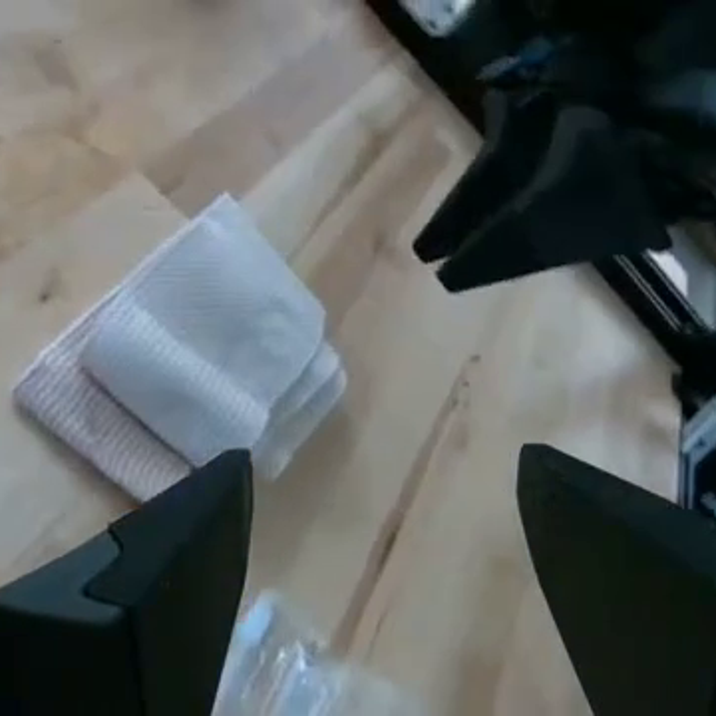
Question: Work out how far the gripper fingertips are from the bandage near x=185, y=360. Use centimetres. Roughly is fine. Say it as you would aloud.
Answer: Fifteen centimetres

